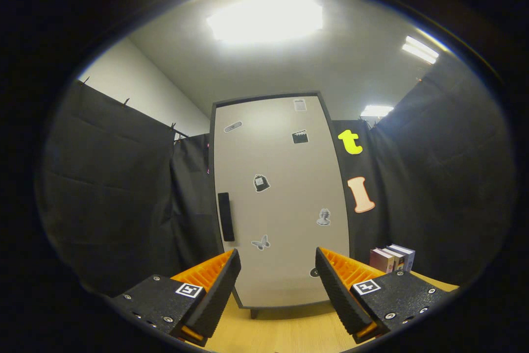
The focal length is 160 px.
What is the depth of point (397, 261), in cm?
40.1
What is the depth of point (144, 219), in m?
0.869
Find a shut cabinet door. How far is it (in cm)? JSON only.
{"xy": [284, 255], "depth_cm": 38.3}
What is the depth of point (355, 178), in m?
1.290
